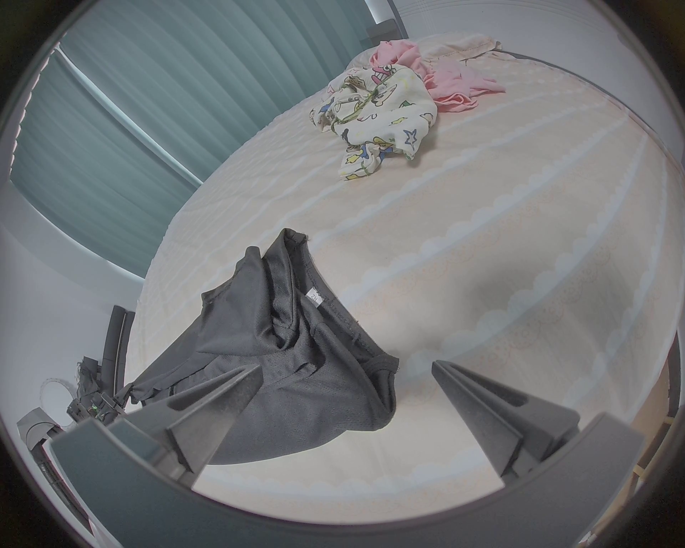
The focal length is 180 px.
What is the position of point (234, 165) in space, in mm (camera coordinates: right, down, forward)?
(-461, -468, 656)

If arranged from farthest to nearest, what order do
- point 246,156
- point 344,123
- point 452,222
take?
point 246,156
point 344,123
point 452,222

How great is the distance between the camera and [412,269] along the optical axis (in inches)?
5.77

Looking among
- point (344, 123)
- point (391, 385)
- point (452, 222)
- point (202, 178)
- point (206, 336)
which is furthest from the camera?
point (202, 178)

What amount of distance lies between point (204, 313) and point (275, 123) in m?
0.922

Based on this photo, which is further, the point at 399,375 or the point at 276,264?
the point at 276,264

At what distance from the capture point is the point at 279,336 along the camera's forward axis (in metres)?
0.152

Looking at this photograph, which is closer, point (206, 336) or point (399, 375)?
point (399, 375)

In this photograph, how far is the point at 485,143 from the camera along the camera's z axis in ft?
0.535

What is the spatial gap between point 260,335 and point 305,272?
78 mm

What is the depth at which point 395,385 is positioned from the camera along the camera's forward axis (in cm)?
11.6

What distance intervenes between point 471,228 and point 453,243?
0.075ft

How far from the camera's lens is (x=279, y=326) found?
0.508 feet

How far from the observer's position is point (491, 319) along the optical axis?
0.105m

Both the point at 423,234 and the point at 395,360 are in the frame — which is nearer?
the point at 395,360

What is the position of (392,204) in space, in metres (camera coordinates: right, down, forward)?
(0.053, -0.073, 0.184)

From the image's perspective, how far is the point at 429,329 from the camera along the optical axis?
0.401ft

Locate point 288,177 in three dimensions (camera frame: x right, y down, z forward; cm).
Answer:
(-10.2, -18.6, 32.1)

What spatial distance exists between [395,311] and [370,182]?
0.529ft

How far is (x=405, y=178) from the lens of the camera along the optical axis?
19.2 centimetres

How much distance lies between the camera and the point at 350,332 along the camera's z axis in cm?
14.7

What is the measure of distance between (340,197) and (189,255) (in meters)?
0.466

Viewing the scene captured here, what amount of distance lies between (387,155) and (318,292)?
0.674 feet
